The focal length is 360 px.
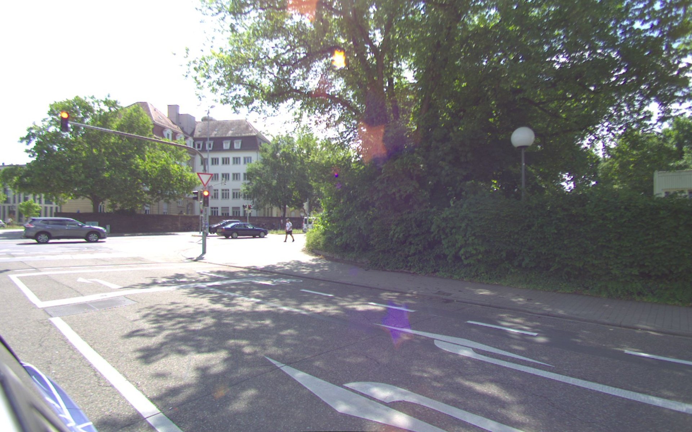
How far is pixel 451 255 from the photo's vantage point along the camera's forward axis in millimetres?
10367

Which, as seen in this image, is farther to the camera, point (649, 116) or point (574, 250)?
point (649, 116)

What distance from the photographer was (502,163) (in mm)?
11265

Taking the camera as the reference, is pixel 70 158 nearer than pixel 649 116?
No

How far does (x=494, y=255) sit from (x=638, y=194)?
3130mm

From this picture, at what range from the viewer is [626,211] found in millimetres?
7286

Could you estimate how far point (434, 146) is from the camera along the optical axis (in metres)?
13.2

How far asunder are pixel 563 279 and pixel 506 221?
5.67 ft

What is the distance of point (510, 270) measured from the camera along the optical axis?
8.94 meters

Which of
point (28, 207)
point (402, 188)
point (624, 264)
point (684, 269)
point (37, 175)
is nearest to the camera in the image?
point (684, 269)

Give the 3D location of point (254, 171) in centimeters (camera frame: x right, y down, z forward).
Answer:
(-1496, -739, 6247)

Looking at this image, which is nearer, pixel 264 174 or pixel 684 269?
pixel 684 269

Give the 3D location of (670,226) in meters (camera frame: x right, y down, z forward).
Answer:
(6.29, 0.22, 6.86)

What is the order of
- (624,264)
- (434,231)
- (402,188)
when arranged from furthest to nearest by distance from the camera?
(402,188)
(434,231)
(624,264)

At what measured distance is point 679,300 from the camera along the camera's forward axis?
668cm

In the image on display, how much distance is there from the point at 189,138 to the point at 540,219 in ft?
241

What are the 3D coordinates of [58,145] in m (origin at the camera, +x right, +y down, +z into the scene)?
(-32.68, -7.86, 41.72)

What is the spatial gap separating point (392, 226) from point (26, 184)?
47.0 metres

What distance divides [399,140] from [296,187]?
167 feet

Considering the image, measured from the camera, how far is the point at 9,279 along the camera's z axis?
375 inches

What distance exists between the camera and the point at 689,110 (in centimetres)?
1054

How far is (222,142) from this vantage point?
235 feet

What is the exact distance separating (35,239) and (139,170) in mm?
18779
